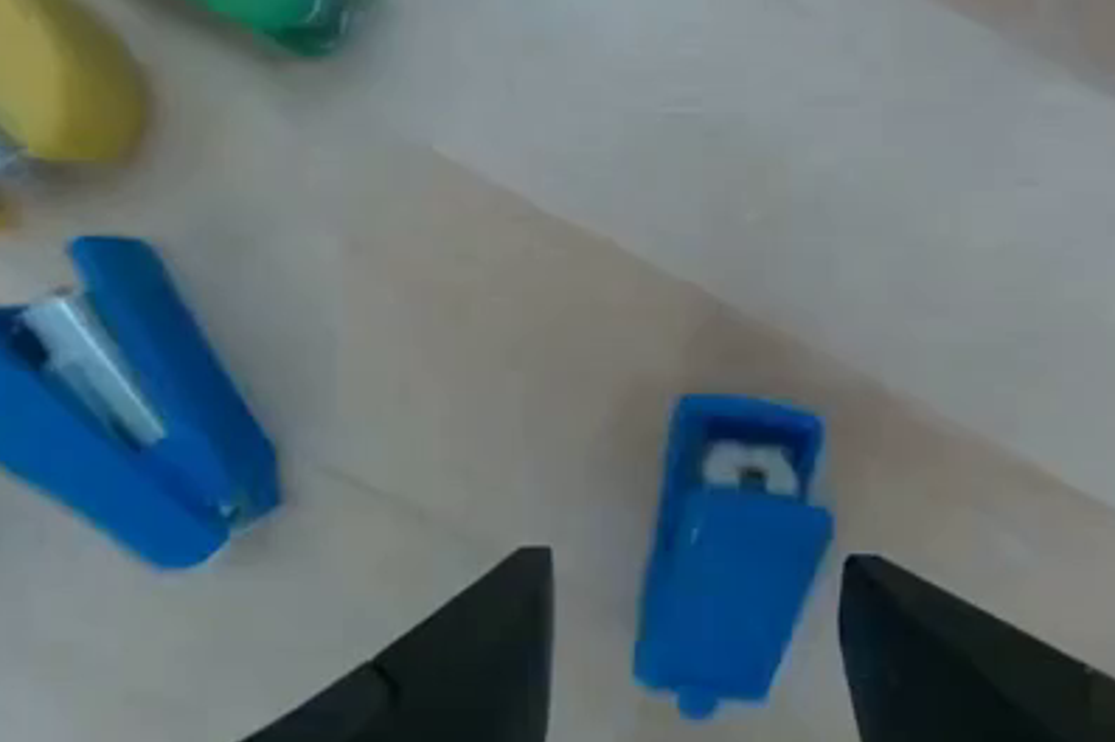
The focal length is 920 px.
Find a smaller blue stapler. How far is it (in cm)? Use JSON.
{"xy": [731, 546], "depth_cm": 9.9}
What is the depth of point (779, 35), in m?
0.109
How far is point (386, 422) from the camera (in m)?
0.121
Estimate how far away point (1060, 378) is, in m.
0.118
